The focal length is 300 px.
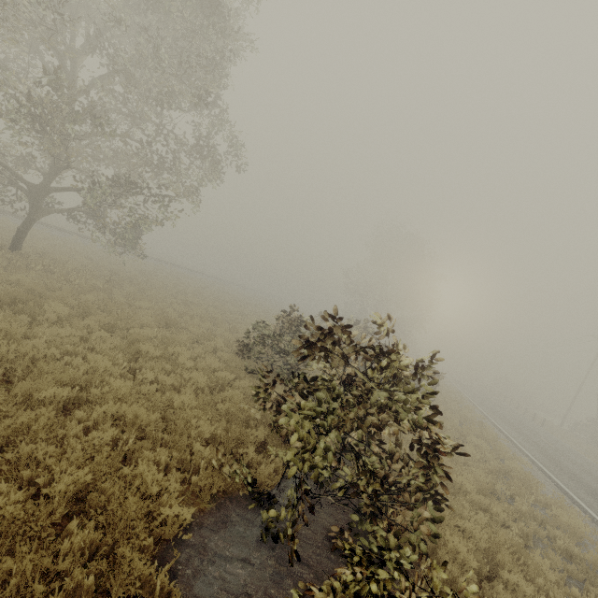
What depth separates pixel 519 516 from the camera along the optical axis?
28.0 feet

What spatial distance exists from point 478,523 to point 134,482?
7.49 metres

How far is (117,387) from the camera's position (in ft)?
20.0

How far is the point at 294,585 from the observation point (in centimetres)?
418

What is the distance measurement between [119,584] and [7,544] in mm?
1182

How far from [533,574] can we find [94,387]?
9.65 m

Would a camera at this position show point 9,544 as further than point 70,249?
No

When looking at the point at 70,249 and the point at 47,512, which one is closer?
the point at 47,512

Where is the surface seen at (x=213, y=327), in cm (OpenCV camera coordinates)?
(-461, 154, 1611)

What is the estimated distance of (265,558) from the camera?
4414 mm

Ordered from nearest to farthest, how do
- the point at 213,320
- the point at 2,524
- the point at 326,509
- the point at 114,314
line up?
the point at 2,524
the point at 326,509
the point at 114,314
the point at 213,320

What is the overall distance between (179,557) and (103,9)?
2183 cm

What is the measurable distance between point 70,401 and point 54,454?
2.01 meters

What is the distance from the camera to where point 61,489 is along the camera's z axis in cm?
374

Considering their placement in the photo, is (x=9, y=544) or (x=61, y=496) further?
(x=61, y=496)

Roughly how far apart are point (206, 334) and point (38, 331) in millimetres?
6910

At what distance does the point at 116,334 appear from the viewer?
394 inches

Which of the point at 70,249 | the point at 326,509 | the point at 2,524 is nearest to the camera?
the point at 2,524

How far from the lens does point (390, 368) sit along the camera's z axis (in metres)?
4.54

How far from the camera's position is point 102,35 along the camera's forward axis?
37.7ft

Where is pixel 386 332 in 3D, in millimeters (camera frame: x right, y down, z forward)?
(1572, 597, 5379)

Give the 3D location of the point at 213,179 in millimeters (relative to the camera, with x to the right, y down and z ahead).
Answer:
(-4776, -6655, 16703)

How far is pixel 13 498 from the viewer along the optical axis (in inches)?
127
